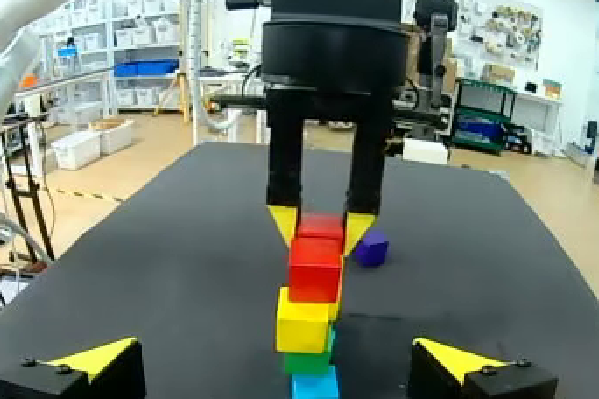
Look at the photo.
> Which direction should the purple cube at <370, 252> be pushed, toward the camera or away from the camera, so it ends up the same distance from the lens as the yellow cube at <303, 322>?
toward the camera
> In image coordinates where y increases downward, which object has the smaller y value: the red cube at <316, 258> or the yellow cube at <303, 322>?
the red cube
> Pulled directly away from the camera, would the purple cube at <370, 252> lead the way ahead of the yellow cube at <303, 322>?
yes
